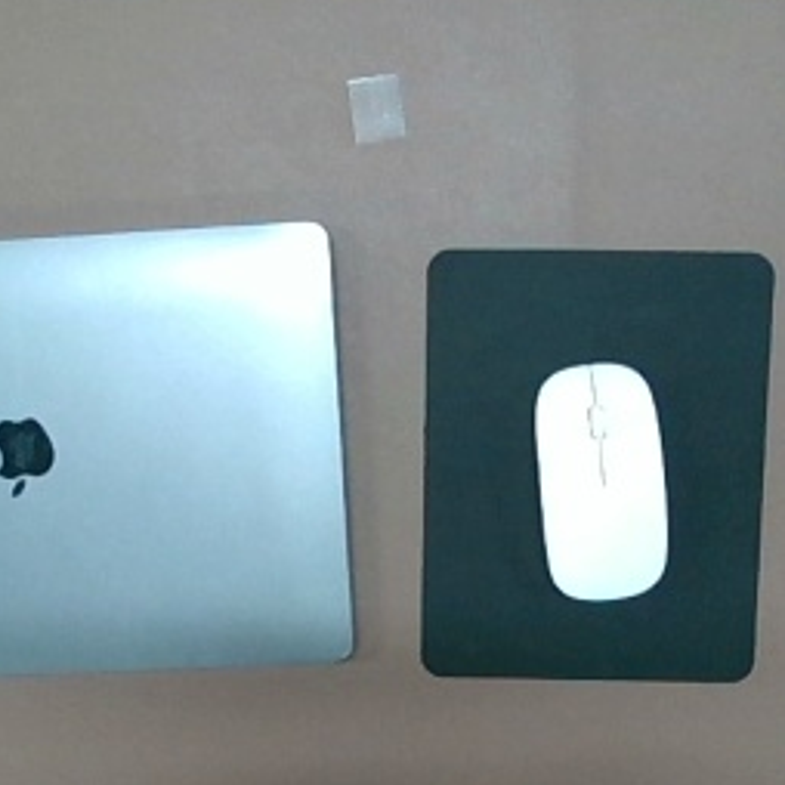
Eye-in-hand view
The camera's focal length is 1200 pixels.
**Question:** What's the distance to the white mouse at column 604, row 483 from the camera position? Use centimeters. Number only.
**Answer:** 57.2

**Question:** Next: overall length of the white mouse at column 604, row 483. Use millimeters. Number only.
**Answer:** 112

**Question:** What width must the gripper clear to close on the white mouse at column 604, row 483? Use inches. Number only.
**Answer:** 2.2

